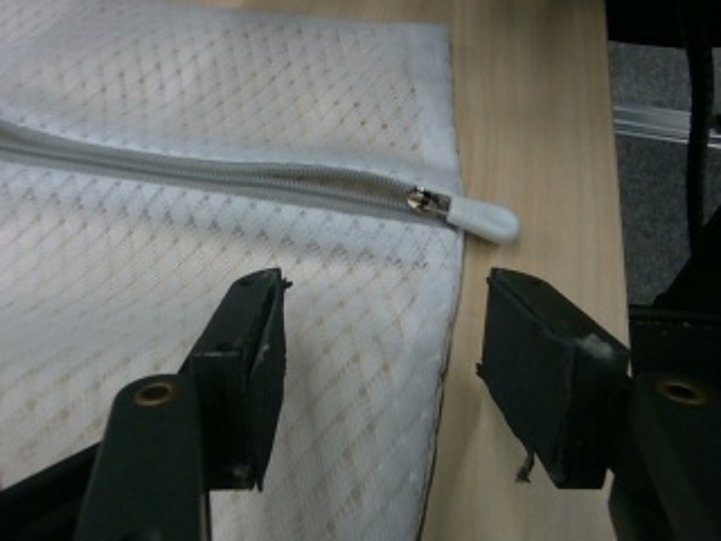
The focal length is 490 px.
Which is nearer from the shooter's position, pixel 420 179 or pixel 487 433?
pixel 487 433

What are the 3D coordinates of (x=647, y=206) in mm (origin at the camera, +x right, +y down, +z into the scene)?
(471, -106, 811)

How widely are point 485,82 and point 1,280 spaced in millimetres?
165

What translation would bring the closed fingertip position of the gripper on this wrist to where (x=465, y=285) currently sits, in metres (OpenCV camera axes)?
(0.022, -0.004, 0.020)

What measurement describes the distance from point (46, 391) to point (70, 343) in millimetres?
13

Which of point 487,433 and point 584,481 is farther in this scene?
point 487,433

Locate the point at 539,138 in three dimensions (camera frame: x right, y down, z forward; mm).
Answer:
(58, -43, 159)

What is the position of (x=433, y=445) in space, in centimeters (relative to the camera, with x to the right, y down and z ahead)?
(1.7, 4.0, 11.3)

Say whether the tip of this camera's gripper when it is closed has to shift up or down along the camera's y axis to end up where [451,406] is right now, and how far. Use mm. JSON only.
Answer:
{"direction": "down", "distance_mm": 25}

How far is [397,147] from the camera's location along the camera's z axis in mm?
157

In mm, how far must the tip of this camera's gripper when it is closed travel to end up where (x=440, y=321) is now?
21

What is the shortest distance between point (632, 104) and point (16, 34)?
3.153ft

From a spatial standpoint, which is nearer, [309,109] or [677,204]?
[309,109]

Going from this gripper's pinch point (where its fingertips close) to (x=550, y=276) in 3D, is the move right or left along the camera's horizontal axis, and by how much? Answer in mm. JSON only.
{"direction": "right", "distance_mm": 45}

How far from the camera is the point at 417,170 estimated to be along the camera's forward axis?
15.1cm

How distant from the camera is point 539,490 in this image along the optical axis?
10.9 centimetres

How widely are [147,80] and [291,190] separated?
73 mm

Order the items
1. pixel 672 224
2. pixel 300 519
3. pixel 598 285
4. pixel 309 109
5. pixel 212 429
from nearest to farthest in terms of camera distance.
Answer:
1. pixel 212 429
2. pixel 300 519
3. pixel 598 285
4. pixel 309 109
5. pixel 672 224

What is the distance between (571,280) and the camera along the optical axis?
0.440 feet

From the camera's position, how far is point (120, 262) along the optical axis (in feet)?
0.45

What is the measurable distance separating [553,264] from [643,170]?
0.85m

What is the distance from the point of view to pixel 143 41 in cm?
17.7

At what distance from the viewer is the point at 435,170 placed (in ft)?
0.49

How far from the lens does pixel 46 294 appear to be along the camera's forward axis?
133 mm

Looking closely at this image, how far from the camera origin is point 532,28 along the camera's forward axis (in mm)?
186

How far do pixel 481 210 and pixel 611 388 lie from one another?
78mm

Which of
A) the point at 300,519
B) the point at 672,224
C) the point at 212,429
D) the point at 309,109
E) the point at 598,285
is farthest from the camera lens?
the point at 672,224
